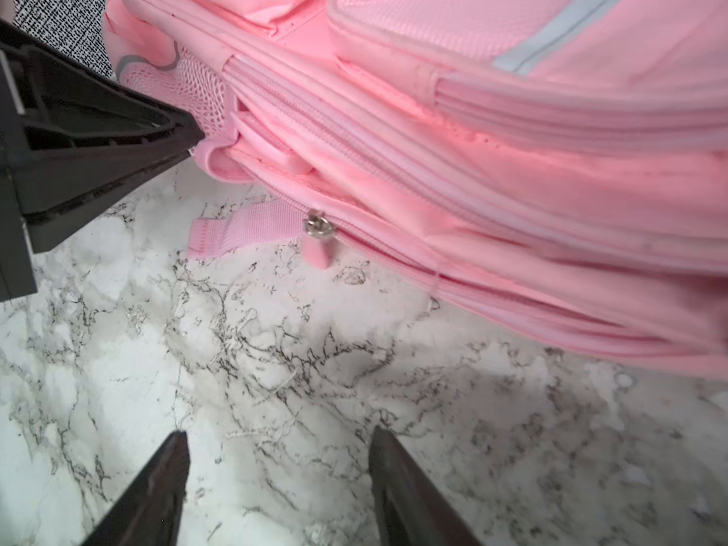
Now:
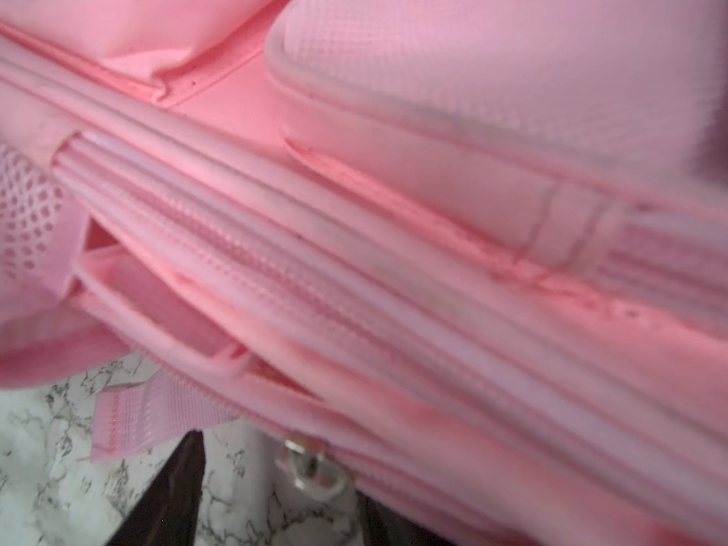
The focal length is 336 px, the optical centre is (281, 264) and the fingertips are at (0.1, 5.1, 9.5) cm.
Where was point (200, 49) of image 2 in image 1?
[295, 4]
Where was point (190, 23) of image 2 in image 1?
out of view
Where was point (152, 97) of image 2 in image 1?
[268, 35]
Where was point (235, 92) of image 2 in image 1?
[312, 30]
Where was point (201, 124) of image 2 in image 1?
[288, 50]
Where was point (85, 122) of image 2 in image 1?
[236, 50]
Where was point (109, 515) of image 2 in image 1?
[213, 340]
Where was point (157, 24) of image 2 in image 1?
out of view
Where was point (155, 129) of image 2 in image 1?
[266, 52]
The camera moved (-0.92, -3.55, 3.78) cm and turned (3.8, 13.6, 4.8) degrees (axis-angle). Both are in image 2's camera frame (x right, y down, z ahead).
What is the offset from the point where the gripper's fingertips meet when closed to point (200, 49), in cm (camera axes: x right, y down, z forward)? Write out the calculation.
Same point in image 1: (295, 4)
Lens distortion: small, but non-square pixels can throw off triangulation
Depth: about 8.8 cm
Right of the camera: about -2.1 cm
Down from the camera: about -5.3 cm
Offset = (right, down, depth) - fingertips = (-2.1, -5.3, 8.8) - (0.1, 5.1, 9.5) = (-2.2, -10.4, -0.7) cm
Is that point where the fingertips would close? no
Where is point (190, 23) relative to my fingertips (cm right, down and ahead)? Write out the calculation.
Same point in image 1: out of view, so can't triangulate
Depth: about 8.5 cm
Right of the camera: about -2.3 cm
Down from the camera: about -5.7 cm
Offset = (right, down, depth) - fingertips = (-2.3, -5.7, 8.5) - (0.1, 5.1, 9.5) = (-2.4, -10.8, -1.0) cm
Is that point where the fingertips would close? no
